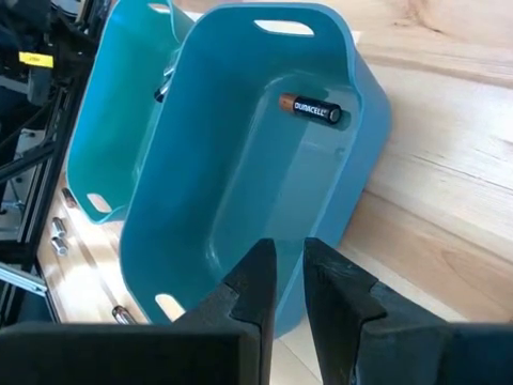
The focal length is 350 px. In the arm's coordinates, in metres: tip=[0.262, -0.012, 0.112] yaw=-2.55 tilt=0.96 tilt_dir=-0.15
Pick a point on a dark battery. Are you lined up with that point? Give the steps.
Dark battery: at (307, 107)
Spot straight below the gripper: (428, 264)
Gap right in the picture ≈ -0.063 m
Gap up in the picture ≈ 0.109 m
Picture right, in the arm's axes = (cos(yaw), sin(yaw)) = (cos(-2.55), sin(-2.55)) = (-0.830, -0.558)
Picture up, in the arm's axes = (-sin(yaw), cos(yaw)) = (0.558, -0.830)
Move = gap right · picture right + gap up · picture up = -0.063 · (-0.830, -0.558) + 0.109 · (0.558, -0.830) = (0.113, -0.055) m
Target = tip + move = (0.262, -0.012) + (0.113, -0.055) = (0.375, -0.067) m
Length of the move = √(0.113² + (-0.055)²) = 0.126 m
Lined up (within 0.02 m)? 0.126 ≥ 0.02, so no
